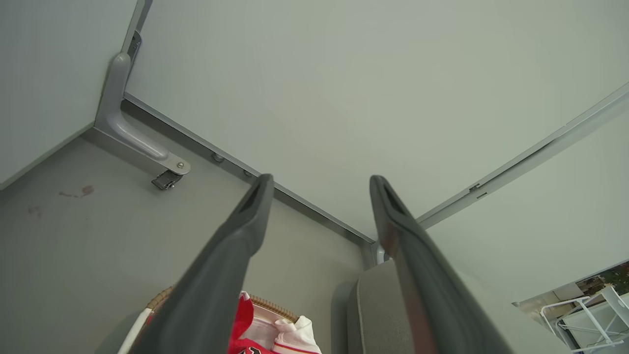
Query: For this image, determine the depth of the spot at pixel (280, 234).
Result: 0.752 m
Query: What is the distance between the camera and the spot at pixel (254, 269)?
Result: 0.616 m
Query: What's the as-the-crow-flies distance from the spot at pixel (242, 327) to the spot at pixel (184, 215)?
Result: 0.339 m
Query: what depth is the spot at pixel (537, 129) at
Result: 0.638 m
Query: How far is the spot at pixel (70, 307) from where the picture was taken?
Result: 0.355 m
